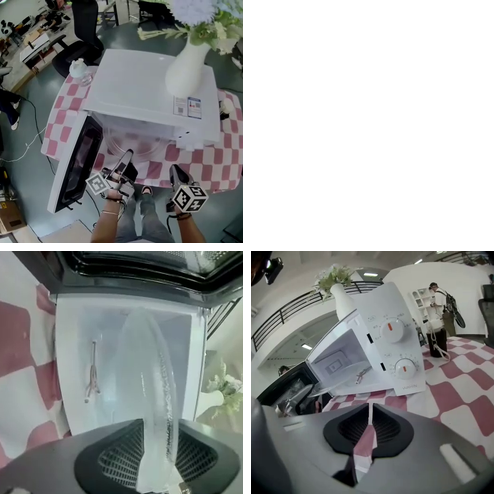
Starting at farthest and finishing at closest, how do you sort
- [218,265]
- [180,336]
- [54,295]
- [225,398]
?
1. [225,398]
2. [180,336]
3. [54,295]
4. [218,265]

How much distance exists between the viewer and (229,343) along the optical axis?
2.869 metres

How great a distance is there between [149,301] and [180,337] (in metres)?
0.081

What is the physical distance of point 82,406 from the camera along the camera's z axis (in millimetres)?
197

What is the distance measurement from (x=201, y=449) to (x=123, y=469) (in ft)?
0.205

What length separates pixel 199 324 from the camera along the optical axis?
161 millimetres

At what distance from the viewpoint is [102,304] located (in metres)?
0.154

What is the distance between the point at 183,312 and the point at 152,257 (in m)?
0.101

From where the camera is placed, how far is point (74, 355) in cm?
17.4

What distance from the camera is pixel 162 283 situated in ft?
0.346

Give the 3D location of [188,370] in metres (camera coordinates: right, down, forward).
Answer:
(0.113, -0.003, 0.181)

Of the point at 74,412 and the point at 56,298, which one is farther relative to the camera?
the point at 74,412

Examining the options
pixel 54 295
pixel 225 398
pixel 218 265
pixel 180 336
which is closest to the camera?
pixel 218 265

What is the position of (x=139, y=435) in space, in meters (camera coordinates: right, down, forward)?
(0.014, 0.059, 0.106)

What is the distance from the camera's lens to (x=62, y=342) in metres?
0.166

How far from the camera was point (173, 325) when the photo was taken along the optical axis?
0.611ft

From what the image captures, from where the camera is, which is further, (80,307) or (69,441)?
(80,307)

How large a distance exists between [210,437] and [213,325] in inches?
143.73

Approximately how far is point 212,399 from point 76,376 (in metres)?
0.388

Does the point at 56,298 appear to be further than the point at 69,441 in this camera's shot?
Yes

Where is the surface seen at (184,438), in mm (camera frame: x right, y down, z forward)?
(46, 52, 78)

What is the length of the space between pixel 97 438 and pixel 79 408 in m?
0.123

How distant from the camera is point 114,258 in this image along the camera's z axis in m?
0.091
